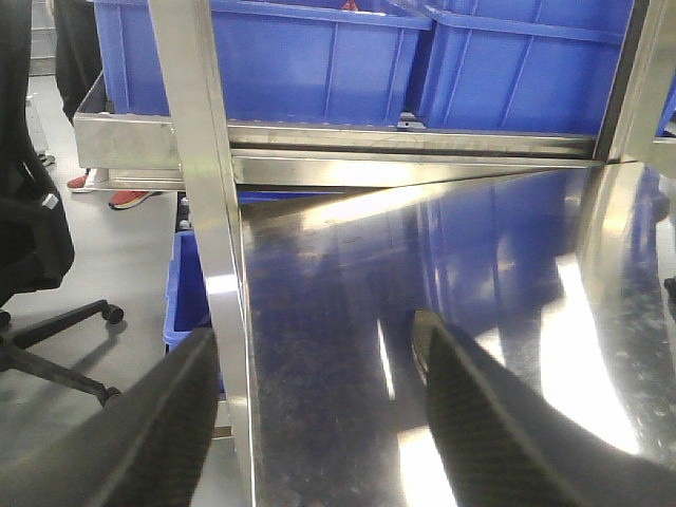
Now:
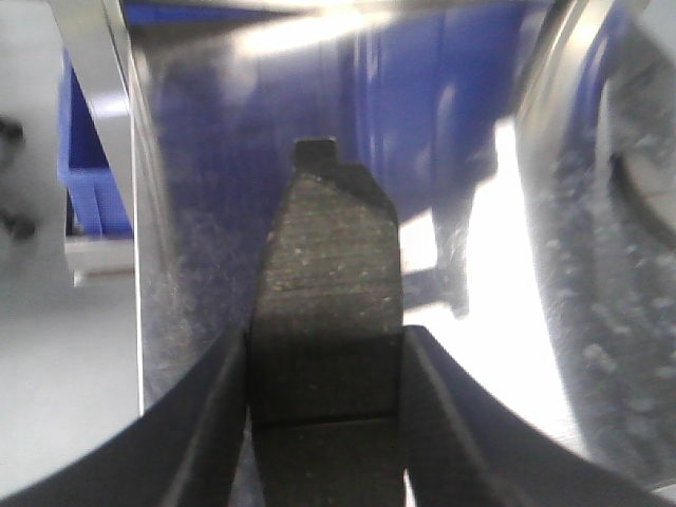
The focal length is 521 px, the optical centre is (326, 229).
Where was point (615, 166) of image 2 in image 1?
[670, 289]
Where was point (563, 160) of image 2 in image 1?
[621, 286]
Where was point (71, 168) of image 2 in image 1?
[175, 330]
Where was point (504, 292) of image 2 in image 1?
[580, 395]
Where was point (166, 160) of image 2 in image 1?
[270, 295]
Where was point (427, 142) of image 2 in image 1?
[490, 275]
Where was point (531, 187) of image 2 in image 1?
[593, 309]
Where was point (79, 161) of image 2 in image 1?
[181, 329]
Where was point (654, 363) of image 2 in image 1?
out of view
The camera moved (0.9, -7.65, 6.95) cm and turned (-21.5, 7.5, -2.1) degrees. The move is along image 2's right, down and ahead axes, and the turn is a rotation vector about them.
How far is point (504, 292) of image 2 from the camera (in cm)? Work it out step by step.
Same point in image 1: (580, 395)
Lens distortion: small
With the camera's turn undone = (580, 395) rotated by (21.5, -7.5, 2.1) degrees = (488, 198)
Disparity in y = 198 − 292 = -94 px
Pixels from centre = 198 − 229 = -31 px
Depth = (focal length × move down − pixels from centre × move ahead) ÷ disparity = (521 × (-7.65) − (-31) × 6.95) ÷ (-94) = (-3985.65 − (-215.45)) ÷ (-94) = -3770.2 ÷ (-94) = 40.1 cm
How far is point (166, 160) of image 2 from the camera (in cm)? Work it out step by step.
Same point in image 1: (270, 295)
Lens distortion: small
With the camera's turn undone = (270, 295) rotated by (21.5, -7.5, 2.1) degrees = (198, 92)
Disparity in y = 92 − 160 = -68 px
Pixels from centre = 92 − 229 = -137 px
Depth = (focal length × move down − pixels from centre × move ahead) ÷ disparity = (521 × (-7.65) − (-137) × 6.95) ÷ (-68) = (-3985.65 − (-952.15)) ÷ (-68) = -3033.5 ÷ (-68) = 44.6 cm
